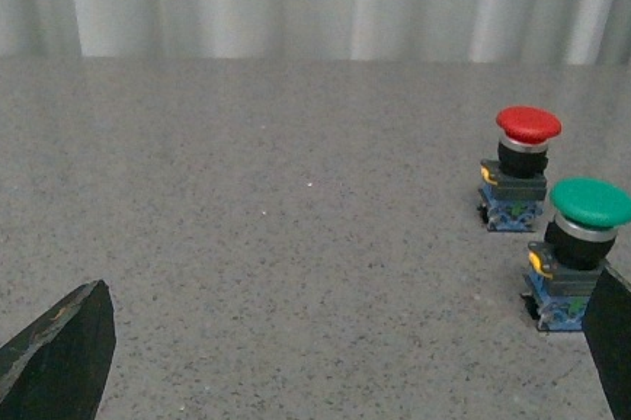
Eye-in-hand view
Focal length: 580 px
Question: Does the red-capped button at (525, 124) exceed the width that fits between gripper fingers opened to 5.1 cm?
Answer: No

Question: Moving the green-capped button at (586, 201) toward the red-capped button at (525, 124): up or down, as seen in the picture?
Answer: Up

